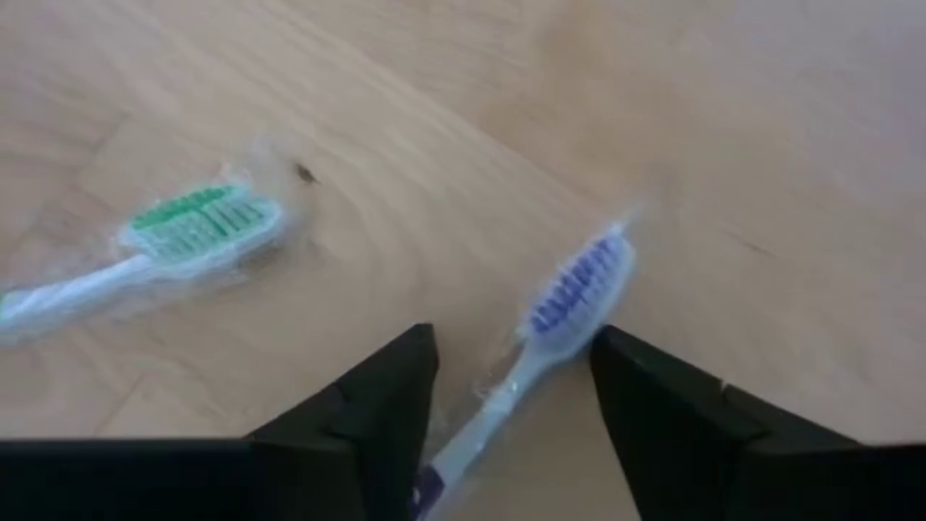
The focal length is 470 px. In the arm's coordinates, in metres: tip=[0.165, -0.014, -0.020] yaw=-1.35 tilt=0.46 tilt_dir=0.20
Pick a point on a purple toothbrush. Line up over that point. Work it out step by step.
Purple toothbrush: at (557, 326)
Spot straight below the gripper: (510, 342)
Gap right in the image ≈ 0.008 m
Gap up in the image ≈ 0.004 m
Image right, in the arm's axes = (cos(yaw), sin(yaw)) = (cos(-1.35), sin(-1.35)) = (0.219, -0.976)
Image up, in the arm's axes = (-sin(yaw), cos(yaw)) = (0.976, 0.219)
Move = gap right · image right + gap up · image up = 0.008 · (0.219, -0.976) + 0.004 · (0.976, 0.219) = (0.006, -0.007) m
New position = tip + move = (0.165, -0.014) + (0.006, -0.007) = (0.171, -0.021) m
Distance to move = √(0.006² + (-0.007)²) = 0.009 m
Lined up before the move (within 0.02 m)? 0.009 < 0.02, so yes
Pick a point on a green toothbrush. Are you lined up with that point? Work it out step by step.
Green toothbrush: at (152, 246)
Spot straight below the gripper: (510, 342)
Gap right in the image ≈ -0.073 m
Gap up in the image ≈ 0.020 m
Image right, in the arm's axes = (cos(yaw), sin(yaw)) = (cos(-1.35), sin(-1.35)) = (0.219, -0.976)
Image up, in the arm's axes = (-sin(yaw), cos(yaw)) = (0.976, 0.219)
Move = gap right · image right + gap up · image up = -0.073 · (0.219, -0.976) + 0.020 · (0.976, 0.219) = (0.004, 0.076) m
New position = tip + move = (0.165, -0.014) + (0.004, 0.076) = (0.169, 0.062) m
Distance to move = √(0.004² + 0.076²) = 0.076 m
Lined up (within 0.02 m)? 0.076 ≥ 0.02, so no
